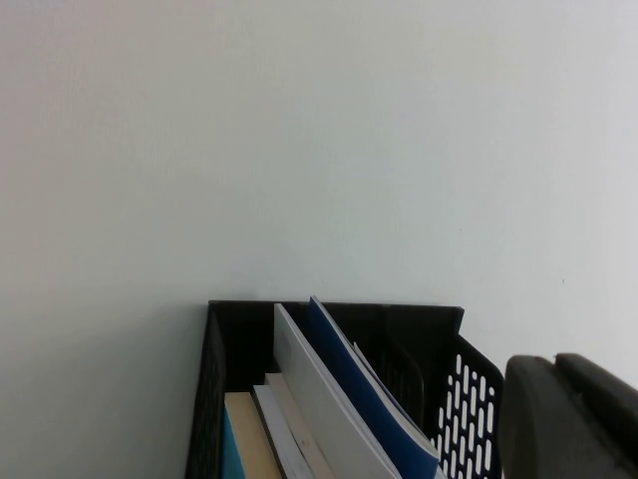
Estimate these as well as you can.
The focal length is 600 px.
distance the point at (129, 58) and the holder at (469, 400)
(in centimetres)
42.3 centimetres
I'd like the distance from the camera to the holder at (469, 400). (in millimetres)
580 millimetres
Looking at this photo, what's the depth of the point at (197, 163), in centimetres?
49.7 centimetres
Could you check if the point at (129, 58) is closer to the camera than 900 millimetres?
Yes
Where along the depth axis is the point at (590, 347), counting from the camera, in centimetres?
69.1 centimetres
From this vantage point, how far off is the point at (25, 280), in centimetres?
47.5 centimetres
